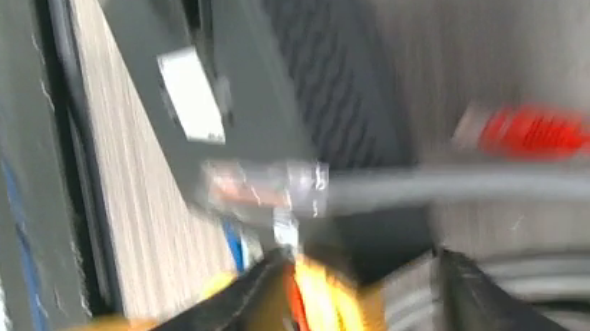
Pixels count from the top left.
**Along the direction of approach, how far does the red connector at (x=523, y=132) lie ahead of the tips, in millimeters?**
64 millimeters forward.

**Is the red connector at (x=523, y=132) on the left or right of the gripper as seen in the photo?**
I'm going with right.

